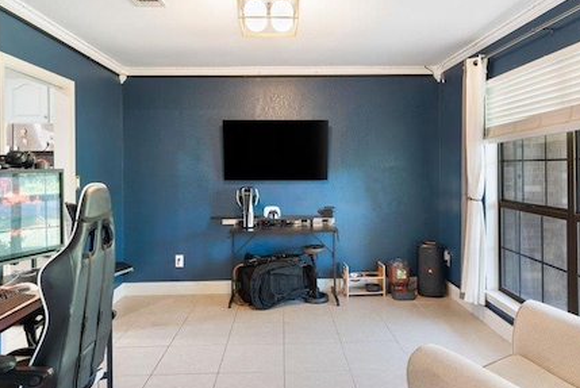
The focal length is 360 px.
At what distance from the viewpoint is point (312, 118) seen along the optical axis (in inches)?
160

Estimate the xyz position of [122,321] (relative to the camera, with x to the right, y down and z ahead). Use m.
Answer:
(-1.54, 1.15, 3.48)

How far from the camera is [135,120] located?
160 inches

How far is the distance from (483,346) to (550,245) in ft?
3.02

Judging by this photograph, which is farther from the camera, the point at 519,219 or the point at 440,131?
the point at 440,131

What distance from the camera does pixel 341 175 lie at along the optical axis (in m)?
4.11

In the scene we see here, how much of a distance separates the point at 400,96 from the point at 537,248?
2055mm

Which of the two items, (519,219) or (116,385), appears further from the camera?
(519,219)

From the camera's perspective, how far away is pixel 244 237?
13.6ft

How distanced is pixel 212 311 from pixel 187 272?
685 mm

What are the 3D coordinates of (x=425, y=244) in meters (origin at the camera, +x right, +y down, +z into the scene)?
(1.45, 0.52, 3.94)

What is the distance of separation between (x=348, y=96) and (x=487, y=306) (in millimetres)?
2471

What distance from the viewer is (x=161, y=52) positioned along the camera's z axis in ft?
11.2

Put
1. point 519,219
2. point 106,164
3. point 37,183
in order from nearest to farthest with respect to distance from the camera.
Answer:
point 37,183
point 519,219
point 106,164

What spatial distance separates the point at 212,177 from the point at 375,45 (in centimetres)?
220

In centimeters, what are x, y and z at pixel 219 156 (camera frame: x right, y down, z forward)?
(-78, -44, 408)

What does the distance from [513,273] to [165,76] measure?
396 centimetres

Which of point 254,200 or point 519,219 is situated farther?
point 254,200

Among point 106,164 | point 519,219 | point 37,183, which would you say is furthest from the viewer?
point 106,164

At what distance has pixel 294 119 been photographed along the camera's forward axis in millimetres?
4032

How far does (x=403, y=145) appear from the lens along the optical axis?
410cm

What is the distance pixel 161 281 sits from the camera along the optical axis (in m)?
4.17

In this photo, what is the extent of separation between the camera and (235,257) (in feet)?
13.6
